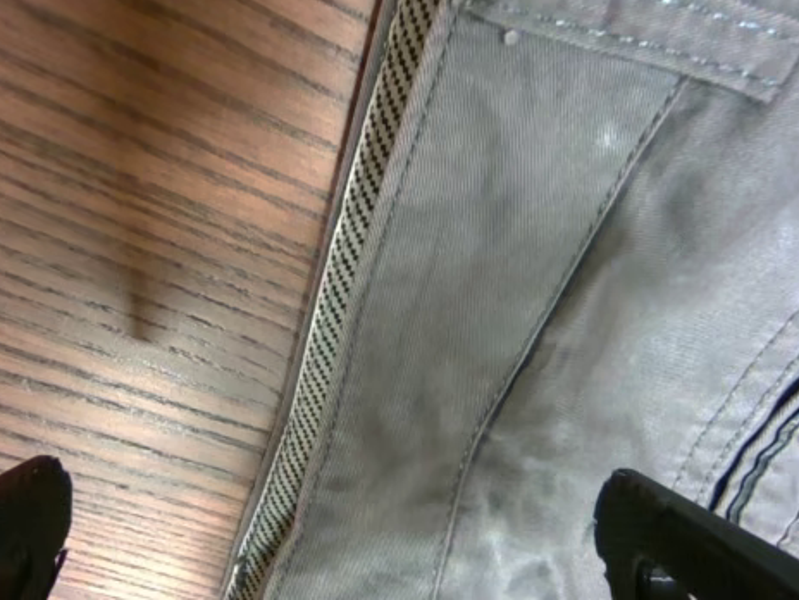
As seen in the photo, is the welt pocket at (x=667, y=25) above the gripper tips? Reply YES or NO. YES
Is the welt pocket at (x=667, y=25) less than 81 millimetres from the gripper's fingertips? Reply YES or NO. NO
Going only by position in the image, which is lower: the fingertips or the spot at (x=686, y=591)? the spot at (x=686, y=591)
